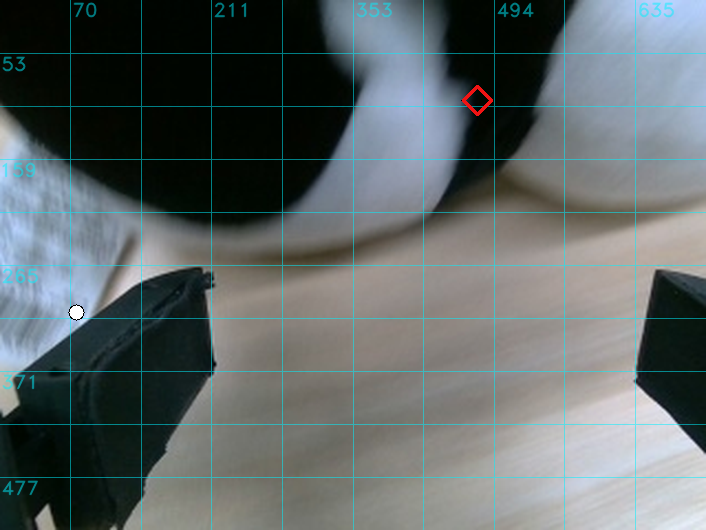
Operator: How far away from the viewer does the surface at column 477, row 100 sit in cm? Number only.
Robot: 9.3
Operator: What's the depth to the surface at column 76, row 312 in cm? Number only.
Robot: 13.3
